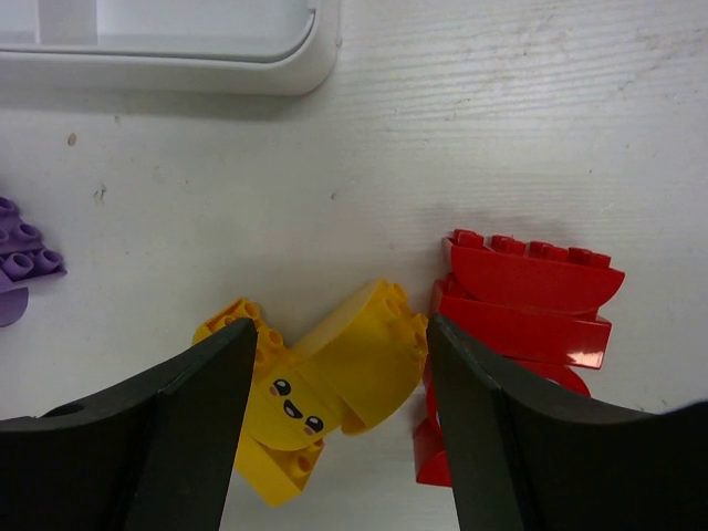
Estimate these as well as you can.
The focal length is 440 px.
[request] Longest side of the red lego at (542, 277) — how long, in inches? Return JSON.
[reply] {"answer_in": 2.5}
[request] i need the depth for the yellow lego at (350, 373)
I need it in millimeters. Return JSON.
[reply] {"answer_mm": 156}
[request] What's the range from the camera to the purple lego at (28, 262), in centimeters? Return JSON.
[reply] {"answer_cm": 19.0}
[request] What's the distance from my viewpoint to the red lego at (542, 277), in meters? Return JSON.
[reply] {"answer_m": 0.159}
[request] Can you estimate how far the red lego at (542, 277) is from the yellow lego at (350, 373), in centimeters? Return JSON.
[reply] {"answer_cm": 7.8}
